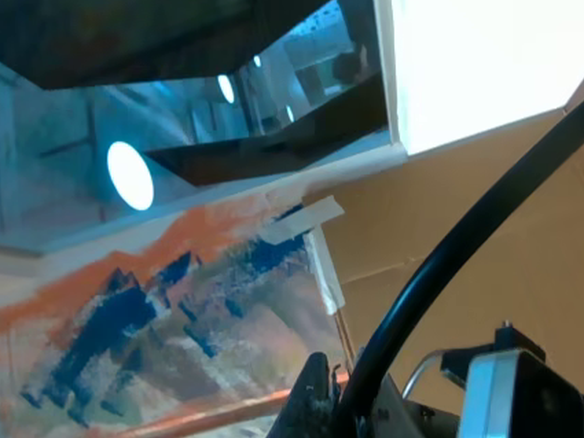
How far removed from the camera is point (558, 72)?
75.8 centimetres

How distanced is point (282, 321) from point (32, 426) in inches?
25.12

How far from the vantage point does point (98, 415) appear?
1.04 meters

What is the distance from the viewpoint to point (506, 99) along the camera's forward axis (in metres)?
0.83

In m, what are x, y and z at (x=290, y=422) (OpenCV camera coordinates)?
(0.000, 0.029, 0.064)

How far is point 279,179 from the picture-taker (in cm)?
105.3

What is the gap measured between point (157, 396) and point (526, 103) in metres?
1.01

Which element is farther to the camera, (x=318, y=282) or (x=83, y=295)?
(x=83, y=295)

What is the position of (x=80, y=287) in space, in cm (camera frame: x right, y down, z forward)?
(-51.2, 16.8, 113.3)

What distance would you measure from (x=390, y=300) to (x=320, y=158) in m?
0.36

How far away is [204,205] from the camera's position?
1092 millimetres

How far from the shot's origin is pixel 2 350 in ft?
3.76

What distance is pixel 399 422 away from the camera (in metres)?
0.06

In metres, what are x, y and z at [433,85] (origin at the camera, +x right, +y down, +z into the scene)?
(0.243, -0.228, 0.742)

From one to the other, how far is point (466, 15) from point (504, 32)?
0.292 feet

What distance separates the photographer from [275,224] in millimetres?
1030

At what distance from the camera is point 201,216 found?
108.7 cm

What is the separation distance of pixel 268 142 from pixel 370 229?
0.945 ft

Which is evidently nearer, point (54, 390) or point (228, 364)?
point (228, 364)

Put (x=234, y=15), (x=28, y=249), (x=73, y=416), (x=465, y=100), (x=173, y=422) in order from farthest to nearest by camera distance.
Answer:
(x=28, y=249), (x=73, y=416), (x=173, y=422), (x=465, y=100), (x=234, y=15)

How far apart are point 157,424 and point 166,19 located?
837 mm

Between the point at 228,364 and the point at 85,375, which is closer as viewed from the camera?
the point at 228,364

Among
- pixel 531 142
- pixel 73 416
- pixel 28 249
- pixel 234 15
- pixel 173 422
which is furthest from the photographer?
pixel 28 249
